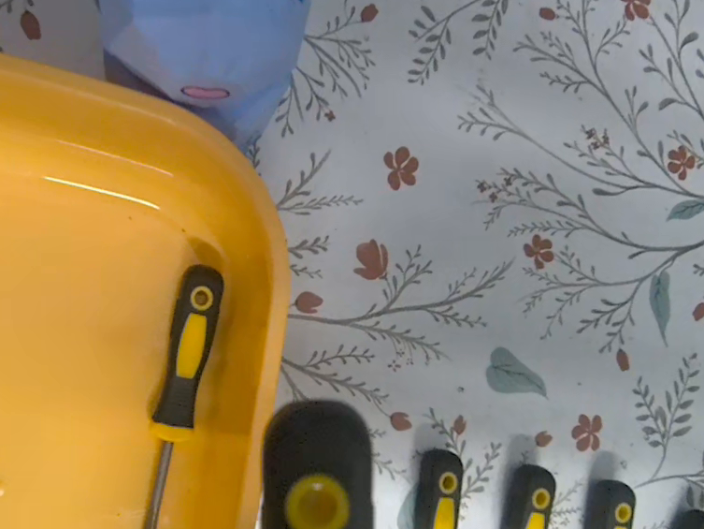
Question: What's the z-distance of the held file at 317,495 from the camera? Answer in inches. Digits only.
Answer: 3.2

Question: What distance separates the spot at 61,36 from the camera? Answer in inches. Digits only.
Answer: 9.3

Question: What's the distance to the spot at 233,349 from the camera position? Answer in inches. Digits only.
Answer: 8.8

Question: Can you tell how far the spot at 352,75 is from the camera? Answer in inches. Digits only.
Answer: 10.7

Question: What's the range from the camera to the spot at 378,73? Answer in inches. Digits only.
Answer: 10.8

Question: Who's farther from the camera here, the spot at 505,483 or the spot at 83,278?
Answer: spot at 505,483

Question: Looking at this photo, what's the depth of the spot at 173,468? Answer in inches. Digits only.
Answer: 9.0

